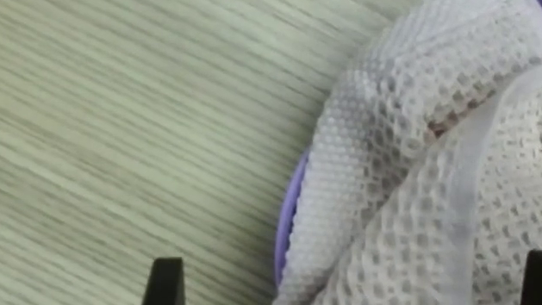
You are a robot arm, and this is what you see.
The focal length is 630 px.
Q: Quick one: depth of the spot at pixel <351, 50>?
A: Roughly 22.8 centimeters from the viewpoint.
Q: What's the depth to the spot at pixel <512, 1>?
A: 19.3 centimeters or so.
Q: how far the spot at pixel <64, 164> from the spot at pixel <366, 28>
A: Around 11.6 centimeters, point to point.
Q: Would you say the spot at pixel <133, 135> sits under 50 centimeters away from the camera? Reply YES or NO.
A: YES
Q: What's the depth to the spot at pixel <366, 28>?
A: Around 23.0 centimeters.
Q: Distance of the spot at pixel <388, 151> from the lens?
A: 18.6 centimeters.
